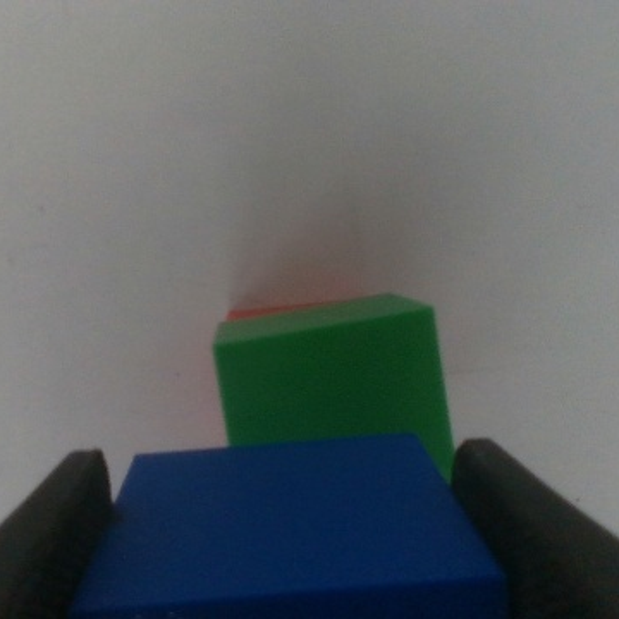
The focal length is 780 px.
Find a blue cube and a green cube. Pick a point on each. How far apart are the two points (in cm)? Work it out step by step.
Blue cube: at (284, 530), depth ~ 13.3 cm
Green cube: at (329, 368), depth ~ 17.6 cm
Difference across the image ~ 2.7 cm
Depth difference = 17.6 - 13.3 = 4.3 cm
Distance = sqrt(difference across the image**2 + depth difference**2) = sqrt(2.7**2 + 4.3**2) = 5.1 cm
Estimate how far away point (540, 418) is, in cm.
27.0
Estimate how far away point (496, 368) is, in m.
0.267
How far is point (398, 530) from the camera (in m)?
0.129
